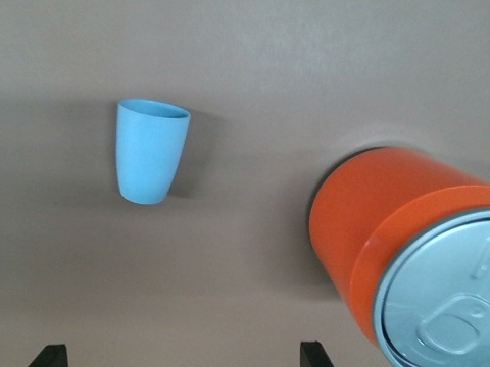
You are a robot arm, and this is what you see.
Suppose the arm on whichever side of the frame is closer handles the light-blue cup. Is that the right-side arm?
Answer:
No
For the light-blue cup to come early in a sideways sweep across the picture, which side should the sweep start on, right or left?
Answer:
Left
